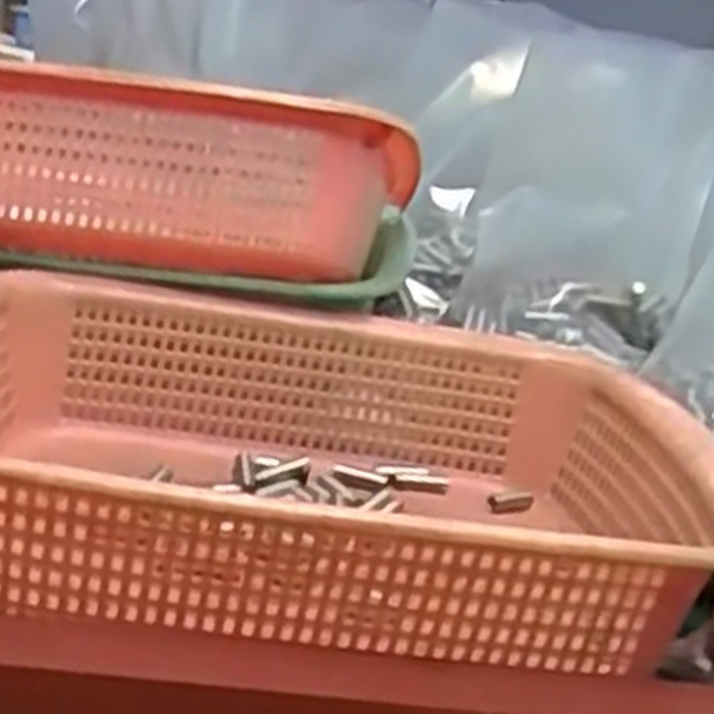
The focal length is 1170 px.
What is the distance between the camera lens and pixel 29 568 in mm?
347

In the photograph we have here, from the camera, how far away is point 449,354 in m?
0.54

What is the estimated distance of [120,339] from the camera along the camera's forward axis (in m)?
0.52

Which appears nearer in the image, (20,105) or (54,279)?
(54,279)

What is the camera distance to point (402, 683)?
32.8 cm

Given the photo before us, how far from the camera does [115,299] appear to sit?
0.52 m

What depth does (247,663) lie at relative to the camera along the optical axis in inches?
12.79

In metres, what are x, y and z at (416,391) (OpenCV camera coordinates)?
(0.027, 0.016, 0.548)

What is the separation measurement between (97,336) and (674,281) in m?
0.27

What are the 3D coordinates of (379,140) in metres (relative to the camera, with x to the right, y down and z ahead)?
(0.010, -0.095, 0.522)

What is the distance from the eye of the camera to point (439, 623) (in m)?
0.36

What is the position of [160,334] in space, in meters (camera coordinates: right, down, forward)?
(-0.088, -0.010, 0.524)

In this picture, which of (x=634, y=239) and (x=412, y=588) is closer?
(x=412, y=588)

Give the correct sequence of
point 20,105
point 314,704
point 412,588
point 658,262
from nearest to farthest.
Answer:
1. point 314,704
2. point 412,588
3. point 658,262
4. point 20,105

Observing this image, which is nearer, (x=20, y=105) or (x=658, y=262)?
(x=658, y=262)

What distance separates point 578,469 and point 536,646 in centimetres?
16.6

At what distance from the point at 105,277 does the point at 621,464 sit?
0.24m

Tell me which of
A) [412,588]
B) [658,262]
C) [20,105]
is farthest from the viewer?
[20,105]

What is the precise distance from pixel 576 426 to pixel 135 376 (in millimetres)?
199

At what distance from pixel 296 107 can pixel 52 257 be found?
127mm

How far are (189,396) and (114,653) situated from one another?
0.743ft

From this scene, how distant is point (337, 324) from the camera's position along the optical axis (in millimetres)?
541

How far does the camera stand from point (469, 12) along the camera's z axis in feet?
2.67
